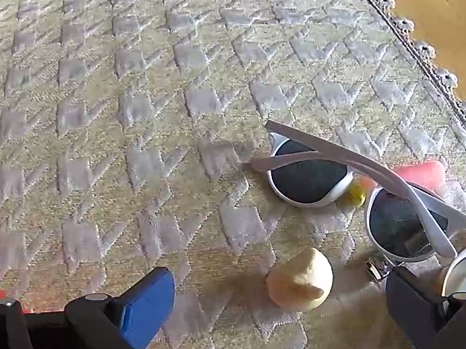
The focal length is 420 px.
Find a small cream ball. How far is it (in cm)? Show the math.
Position in the image: (300, 279)
Opposite edges: (271, 299), (331, 266)
Size in pixels = √((331 − 271)² + (299 − 266)²) = 68 px
True size ≈ 3.1 cm
Depth = focal length × true size / size in pixels = 420 × 3.1 / 68 = 19.1 cm
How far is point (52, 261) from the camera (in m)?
0.193
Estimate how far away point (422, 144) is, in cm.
26.9
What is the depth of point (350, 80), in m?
0.293
